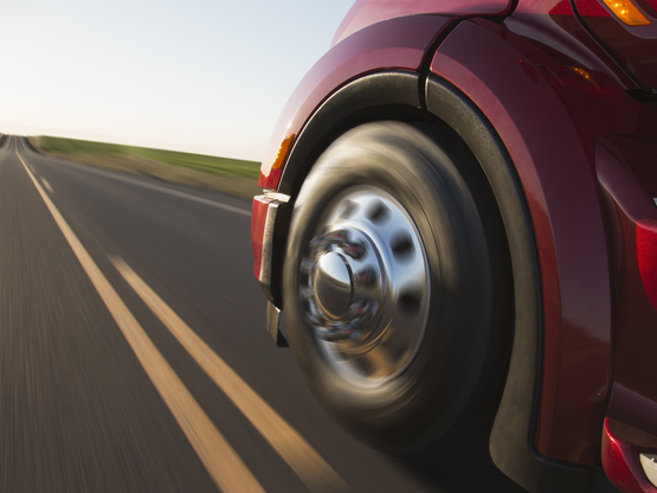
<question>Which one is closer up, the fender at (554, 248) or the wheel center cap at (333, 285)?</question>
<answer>the fender</answer>
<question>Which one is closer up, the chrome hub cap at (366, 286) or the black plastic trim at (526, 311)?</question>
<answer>the black plastic trim</answer>
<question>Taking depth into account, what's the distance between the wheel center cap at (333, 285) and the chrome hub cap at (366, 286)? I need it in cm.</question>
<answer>13cm</answer>
